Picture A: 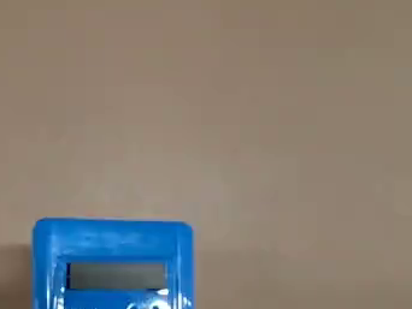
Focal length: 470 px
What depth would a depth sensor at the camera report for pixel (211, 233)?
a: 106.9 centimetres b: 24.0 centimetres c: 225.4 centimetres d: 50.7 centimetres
b
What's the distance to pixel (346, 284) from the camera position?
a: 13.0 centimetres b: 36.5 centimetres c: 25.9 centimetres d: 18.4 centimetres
c
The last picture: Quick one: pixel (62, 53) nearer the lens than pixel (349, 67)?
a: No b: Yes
b
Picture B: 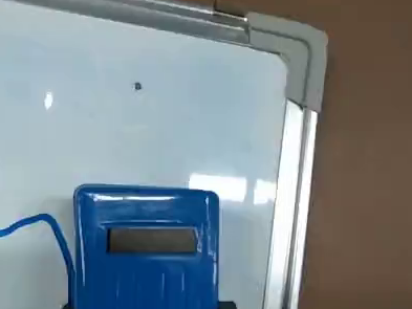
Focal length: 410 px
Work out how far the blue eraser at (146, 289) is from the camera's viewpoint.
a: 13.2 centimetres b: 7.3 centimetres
a
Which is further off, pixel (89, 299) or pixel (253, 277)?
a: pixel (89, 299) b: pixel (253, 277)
b
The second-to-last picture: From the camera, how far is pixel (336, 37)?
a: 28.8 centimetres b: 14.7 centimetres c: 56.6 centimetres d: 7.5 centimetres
a
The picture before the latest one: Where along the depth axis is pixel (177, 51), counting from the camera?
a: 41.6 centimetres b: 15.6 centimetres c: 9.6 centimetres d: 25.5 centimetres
d
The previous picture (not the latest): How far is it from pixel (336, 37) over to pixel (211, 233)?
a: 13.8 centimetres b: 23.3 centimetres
a
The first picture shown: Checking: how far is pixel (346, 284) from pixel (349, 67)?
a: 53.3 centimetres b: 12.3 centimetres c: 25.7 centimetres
b
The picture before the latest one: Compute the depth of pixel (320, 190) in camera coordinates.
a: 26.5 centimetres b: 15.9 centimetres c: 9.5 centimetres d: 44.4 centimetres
a
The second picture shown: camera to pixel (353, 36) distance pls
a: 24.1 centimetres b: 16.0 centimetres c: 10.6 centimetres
a
